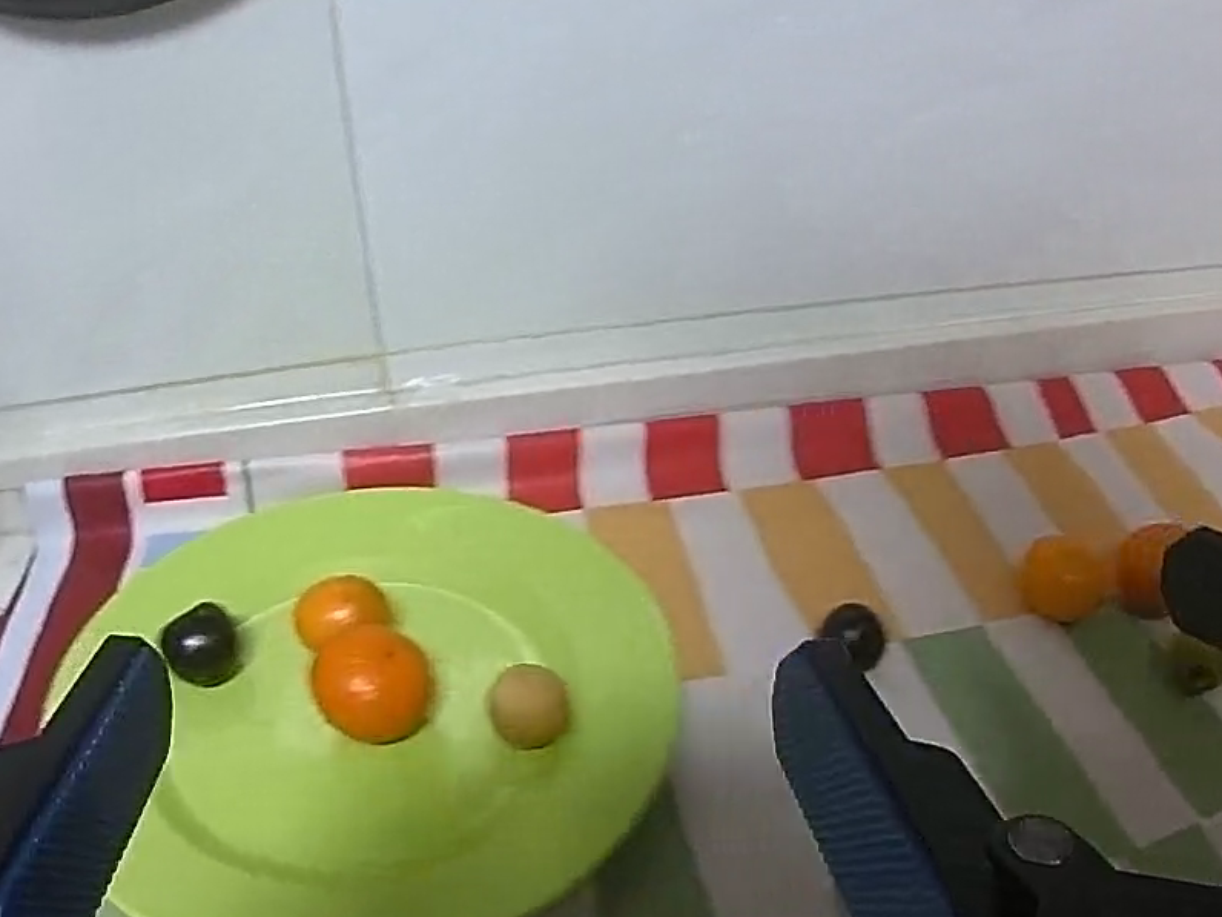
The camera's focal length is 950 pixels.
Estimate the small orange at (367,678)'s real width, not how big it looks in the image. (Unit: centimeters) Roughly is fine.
approximately 4cm
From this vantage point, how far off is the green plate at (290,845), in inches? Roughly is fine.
approximately 10in
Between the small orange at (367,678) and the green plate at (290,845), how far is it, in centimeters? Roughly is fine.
approximately 6cm
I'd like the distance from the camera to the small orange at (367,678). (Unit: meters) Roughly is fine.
approximately 0.29m
